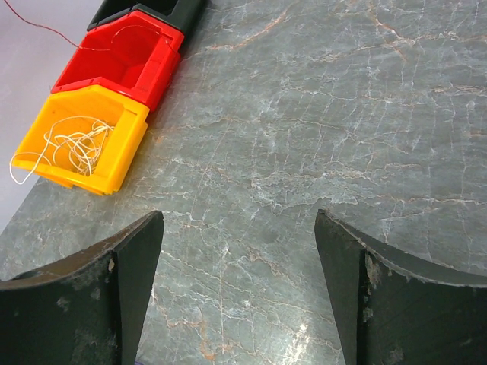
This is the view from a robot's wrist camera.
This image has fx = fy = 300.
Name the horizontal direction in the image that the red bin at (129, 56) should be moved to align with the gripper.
right
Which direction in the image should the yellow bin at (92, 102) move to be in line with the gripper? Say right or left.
right
